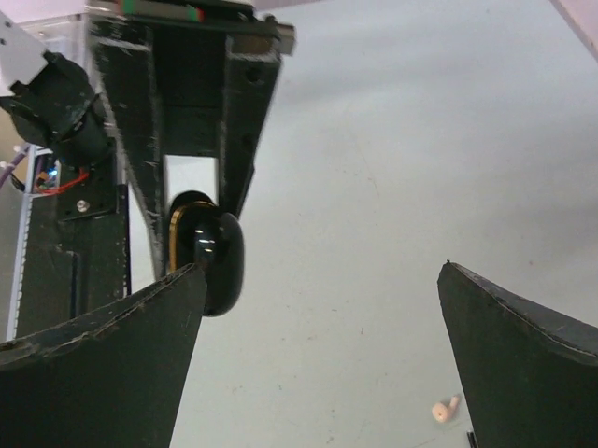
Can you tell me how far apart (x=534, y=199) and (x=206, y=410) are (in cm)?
45.1

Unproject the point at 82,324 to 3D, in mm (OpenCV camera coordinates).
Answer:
(-48, 22, 92)

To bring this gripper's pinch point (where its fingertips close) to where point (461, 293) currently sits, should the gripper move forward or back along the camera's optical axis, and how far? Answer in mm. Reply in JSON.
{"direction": "back", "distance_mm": 25}

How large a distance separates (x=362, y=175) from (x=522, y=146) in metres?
0.223

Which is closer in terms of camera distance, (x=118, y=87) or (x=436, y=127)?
(x=118, y=87)

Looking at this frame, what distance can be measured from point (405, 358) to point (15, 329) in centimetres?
42.3

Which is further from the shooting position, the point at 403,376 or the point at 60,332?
the point at 403,376

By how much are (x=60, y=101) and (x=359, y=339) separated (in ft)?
1.341

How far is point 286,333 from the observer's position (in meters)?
0.433

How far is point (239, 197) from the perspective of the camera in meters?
0.195

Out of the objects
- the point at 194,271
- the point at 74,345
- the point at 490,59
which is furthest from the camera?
the point at 490,59

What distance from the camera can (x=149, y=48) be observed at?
150mm

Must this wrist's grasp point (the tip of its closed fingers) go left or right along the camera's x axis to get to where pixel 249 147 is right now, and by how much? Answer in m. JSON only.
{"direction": "left", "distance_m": 0.030}

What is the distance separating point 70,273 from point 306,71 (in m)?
0.418

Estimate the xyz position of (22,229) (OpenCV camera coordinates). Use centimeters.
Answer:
(-33.9, 0.6, 51.2)

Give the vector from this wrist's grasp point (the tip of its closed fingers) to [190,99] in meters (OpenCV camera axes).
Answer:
(-0.053, -0.069, 0.020)

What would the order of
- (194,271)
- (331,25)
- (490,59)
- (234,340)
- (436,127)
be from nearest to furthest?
(194,271) → (234,340) → (436,127) → (490,59) → (331,25)

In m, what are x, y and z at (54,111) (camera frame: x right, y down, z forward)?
(-0.259, -0.120, 0.441)

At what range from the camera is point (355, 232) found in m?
0.480

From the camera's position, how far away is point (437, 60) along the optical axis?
0.603 meters

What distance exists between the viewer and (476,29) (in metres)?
0.628

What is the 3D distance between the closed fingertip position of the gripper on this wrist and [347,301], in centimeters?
30.5

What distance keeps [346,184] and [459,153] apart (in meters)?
0.159

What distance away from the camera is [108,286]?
0.470 m

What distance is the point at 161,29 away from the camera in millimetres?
149

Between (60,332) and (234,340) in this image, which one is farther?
(234,340)

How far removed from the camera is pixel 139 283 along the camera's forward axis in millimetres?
473
